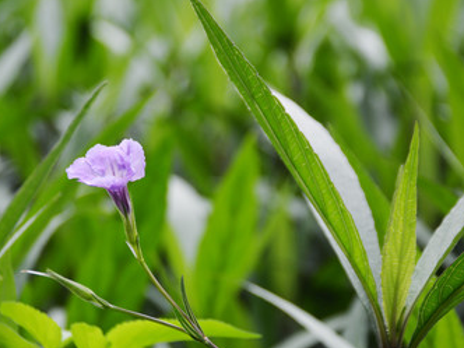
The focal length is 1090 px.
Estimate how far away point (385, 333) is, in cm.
45.4
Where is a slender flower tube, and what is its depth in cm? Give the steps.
Pixel: (113, 176)
Opposite edges: (99, 144), (136, 245)
Apparent size = √((136 - 99)² + (245 - 144)²) = 108 px
Actual size ≈ 4.3 cm
Depth = focal length · actual size / apparent size = 1090 · 4.3 / 108 = 43.4 cm
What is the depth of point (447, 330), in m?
0.547
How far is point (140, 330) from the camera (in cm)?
47.5
